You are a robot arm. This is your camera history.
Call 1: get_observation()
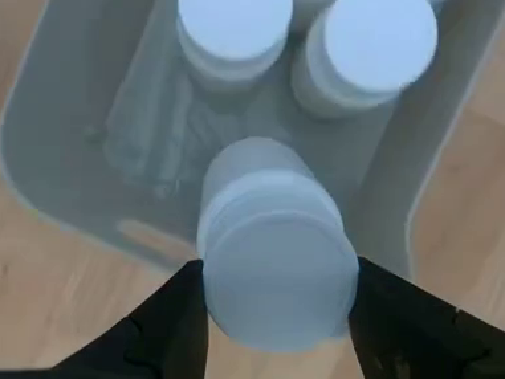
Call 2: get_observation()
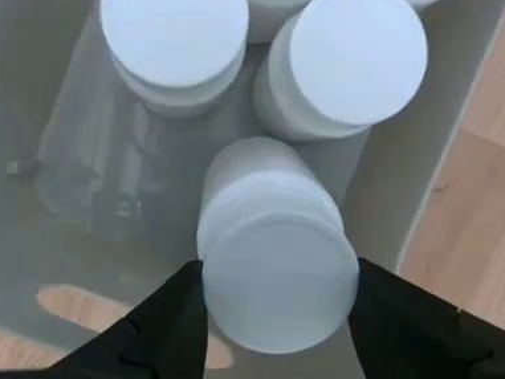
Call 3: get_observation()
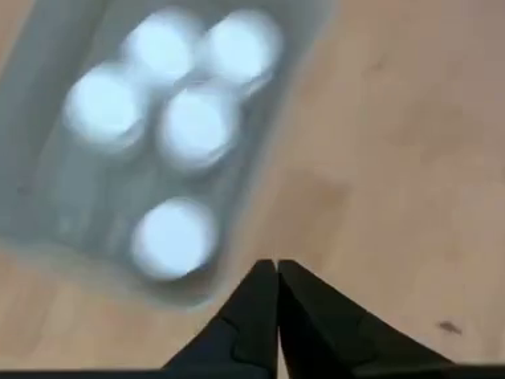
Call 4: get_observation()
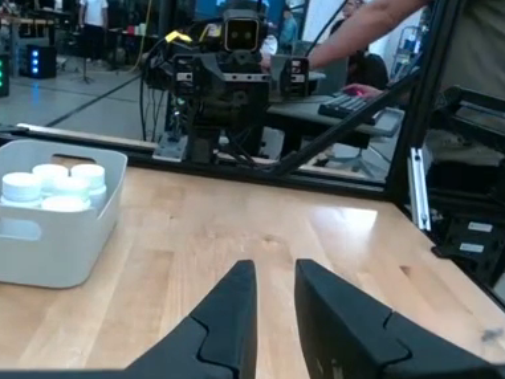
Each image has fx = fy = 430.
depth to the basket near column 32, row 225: 13.7 in.
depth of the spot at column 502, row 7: 31.4 in.
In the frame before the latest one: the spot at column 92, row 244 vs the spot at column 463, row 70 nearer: The spot at column 92, row 244.
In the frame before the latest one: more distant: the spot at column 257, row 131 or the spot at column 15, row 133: The spot at column 257, row 131.
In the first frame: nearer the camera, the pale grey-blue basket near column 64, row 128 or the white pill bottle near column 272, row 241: The white pill bottle.
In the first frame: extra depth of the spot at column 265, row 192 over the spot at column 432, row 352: 1.5 in.
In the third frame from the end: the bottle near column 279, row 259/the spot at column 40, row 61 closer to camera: The bottle near column 279, row 259.
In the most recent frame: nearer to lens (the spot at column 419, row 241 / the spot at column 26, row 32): The spot at column 419, row 241.
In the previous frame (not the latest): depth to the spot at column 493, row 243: 12.6 in.
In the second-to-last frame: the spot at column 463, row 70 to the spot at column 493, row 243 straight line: 5.1 in.
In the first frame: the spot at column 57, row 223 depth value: 5.2 in.
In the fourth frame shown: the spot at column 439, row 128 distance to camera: 32.3 in.
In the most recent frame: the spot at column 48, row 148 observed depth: 20.1 in.
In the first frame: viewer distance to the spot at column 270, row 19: 5.2 in.
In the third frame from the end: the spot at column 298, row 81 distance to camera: 4.3 in.
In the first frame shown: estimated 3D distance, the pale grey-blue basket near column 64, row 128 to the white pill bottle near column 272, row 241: 4.2 in.
